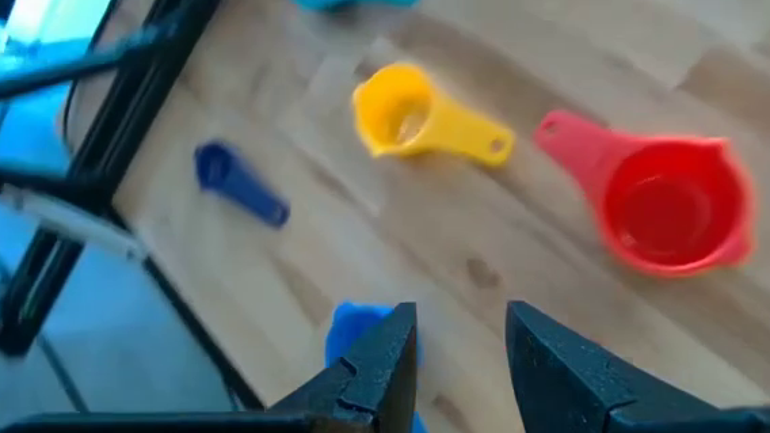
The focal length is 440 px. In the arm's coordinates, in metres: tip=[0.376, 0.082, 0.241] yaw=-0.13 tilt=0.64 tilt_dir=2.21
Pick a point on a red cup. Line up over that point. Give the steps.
Red cup: at (671, 209)
Going straight down, the gripper lands at: (591, 292)
Offset right in the picture ≈ 0.055 m
Offset up in the picture ≈ 0.059 m
Picture right, in the arm's axes = (cos(yaw), sin(yaw)) = (cos(-0.13), sin(-0.13)) = (0.992, -0.130)
Picture up, in the arm's axes = (-sin(yaw), cos(yaw)) = (0.130, 0.992)
Move = offset right · picture right + offset up · picture up = 0.055 · (0.992, -0.130) + 0.059 · (0.130, 0.992) = (0.062, 0.051) m
New position = tip + move = (0.376, 0.082) + (0.062, 0.051) = (0.438, 0.133) m
Length of the move = √(0.062² + 0.051²) = 0.080 m
Already lined up (within 0.02 m)? 0.080 ≥ 0.02, so no
